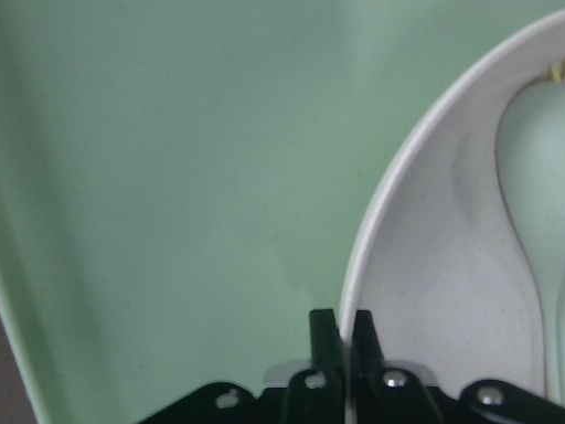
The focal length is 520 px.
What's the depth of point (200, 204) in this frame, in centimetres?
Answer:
17 centimetres
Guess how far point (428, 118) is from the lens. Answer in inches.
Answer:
6 inches
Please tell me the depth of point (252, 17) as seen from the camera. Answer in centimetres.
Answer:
17 centimetres
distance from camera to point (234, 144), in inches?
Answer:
7 inches
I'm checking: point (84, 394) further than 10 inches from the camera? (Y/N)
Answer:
N
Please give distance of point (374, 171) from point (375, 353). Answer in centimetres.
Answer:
8 centimetres
